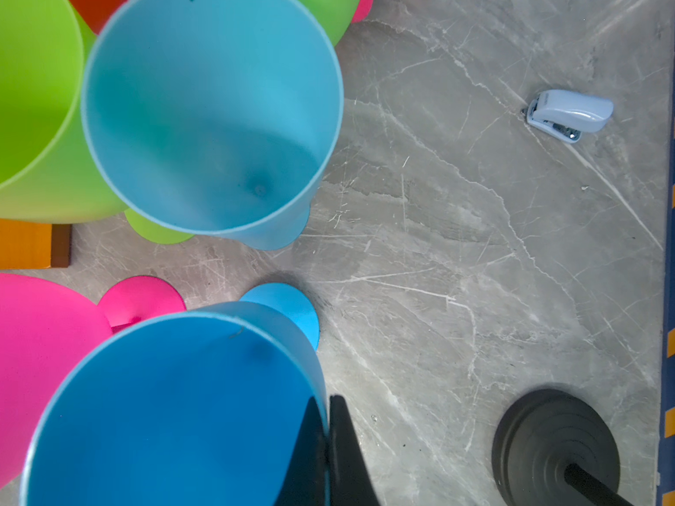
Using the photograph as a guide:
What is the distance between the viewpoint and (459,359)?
274mm

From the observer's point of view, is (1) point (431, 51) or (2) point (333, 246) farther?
(1) point (431, 51)

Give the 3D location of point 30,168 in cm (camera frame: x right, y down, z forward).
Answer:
(-9.3, -2.4, 8.4)

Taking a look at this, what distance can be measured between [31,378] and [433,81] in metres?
0.335

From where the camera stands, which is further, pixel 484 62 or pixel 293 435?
pixel 484 62

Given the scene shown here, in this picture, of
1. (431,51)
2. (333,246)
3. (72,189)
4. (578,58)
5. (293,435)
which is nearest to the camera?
(72,189)

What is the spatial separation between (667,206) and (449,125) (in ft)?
0.797

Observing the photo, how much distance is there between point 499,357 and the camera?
0.279 m

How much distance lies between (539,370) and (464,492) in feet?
0.406

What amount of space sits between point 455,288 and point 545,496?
6.99 inches

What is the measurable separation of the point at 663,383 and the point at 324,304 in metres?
0.341

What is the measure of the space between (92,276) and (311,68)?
0.244 m

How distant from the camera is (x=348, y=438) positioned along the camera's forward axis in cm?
7.5

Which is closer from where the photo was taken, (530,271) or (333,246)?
(333,246)

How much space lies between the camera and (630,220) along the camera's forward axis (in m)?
0.305

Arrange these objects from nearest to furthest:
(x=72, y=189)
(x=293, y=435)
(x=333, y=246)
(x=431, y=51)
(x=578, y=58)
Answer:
1. (x=72, y=189)
2. (x=293, y=435)
3. (x=333, y=246)
4. (x=431, y=51)
5. (x=578, y=58)

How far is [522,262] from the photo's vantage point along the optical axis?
0.940 feet

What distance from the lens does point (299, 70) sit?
4.89 inches

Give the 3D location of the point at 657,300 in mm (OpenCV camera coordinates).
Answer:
(319, 44, 304)

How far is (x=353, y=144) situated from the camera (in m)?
0.270

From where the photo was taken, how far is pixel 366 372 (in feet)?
0.859

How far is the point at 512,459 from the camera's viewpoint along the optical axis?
260 mm

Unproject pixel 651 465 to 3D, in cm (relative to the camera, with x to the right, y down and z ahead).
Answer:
(29.8, 18.8, 29.4)
